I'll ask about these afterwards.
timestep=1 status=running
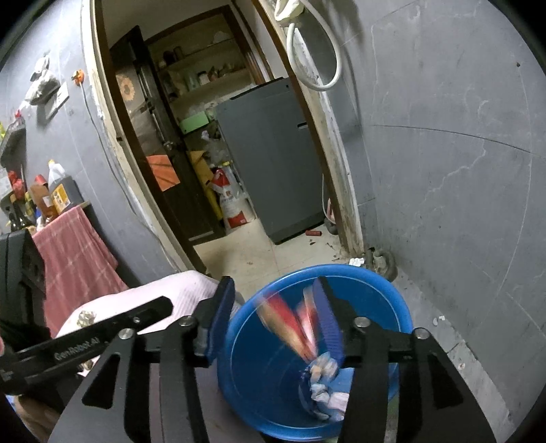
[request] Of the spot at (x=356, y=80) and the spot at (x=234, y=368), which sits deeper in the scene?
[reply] The spot at (x=356, y=80)
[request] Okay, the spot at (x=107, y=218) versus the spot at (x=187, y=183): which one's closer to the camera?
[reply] The spot at (x=107, y=218)
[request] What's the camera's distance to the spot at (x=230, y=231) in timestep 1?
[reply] 167.5 centimeters
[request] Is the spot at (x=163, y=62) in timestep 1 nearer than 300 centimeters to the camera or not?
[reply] Yep
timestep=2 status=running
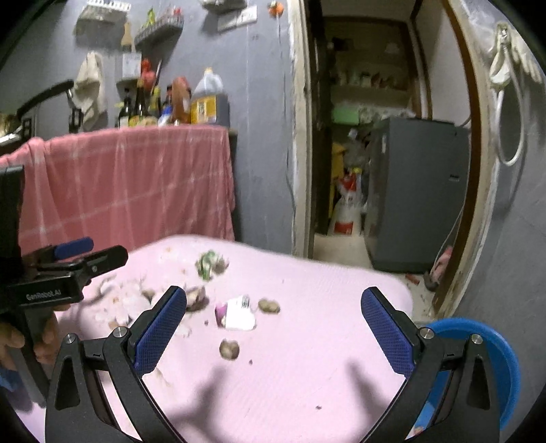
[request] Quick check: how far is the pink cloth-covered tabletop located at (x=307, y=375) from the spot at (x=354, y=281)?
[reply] 15.7 centimeters
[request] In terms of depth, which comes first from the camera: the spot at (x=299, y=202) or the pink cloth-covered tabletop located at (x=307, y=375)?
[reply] The pink cloth-covered tabletop located at (x=307, y=375)
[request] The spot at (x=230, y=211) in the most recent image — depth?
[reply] 68.9 centimeters
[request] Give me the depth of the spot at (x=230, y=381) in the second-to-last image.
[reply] 22.5 centimeters
